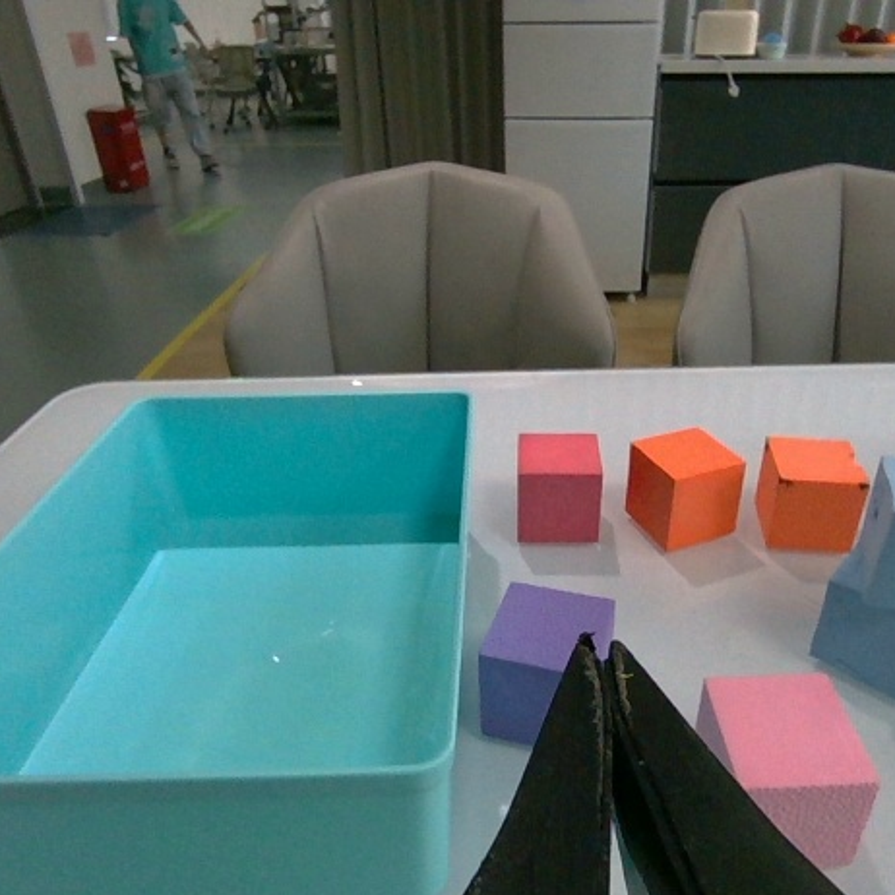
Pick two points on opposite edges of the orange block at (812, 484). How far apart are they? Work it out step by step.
True size ≈ 8.0 cm
Endpoints: (808, 548), (816, 438)
Size in pixels = sqrt((816 - 808)^2 + (548 - 438)^2) = 110 px
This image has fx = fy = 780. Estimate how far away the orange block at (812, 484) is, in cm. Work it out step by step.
Distance from the camera = focal length * true size / size in pixels = 780 * 8.0 / 110 = 56.7 cm
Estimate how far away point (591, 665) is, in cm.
9.1
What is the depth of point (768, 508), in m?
0.551
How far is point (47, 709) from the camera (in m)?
0.416
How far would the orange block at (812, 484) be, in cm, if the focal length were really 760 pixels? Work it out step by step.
Distance from the camera = focal length * true size / size in pixels = 760 * 8.0 / 110 = 55.3 cm
